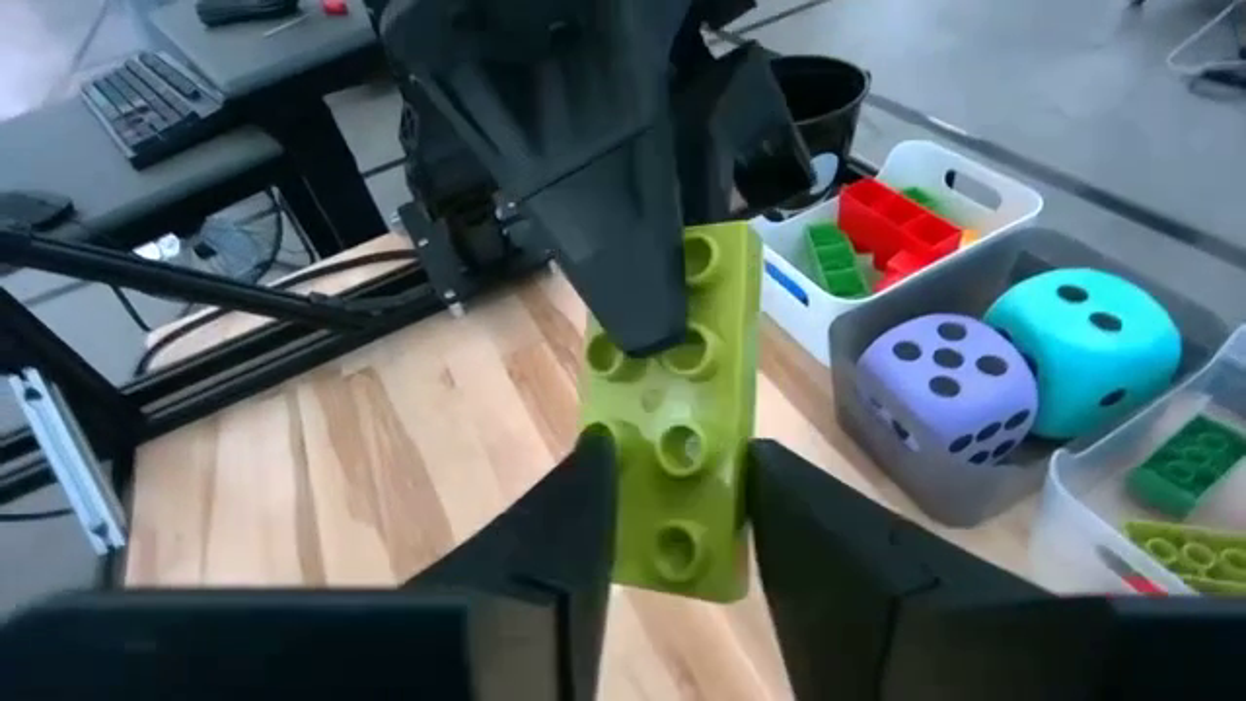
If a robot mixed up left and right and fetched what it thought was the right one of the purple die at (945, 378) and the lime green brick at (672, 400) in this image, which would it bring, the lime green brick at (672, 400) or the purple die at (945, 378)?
The lime green brick
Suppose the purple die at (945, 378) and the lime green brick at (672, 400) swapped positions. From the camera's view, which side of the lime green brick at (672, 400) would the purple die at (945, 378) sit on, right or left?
Left
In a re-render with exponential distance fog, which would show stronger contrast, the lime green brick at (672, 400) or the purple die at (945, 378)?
The lime green brick
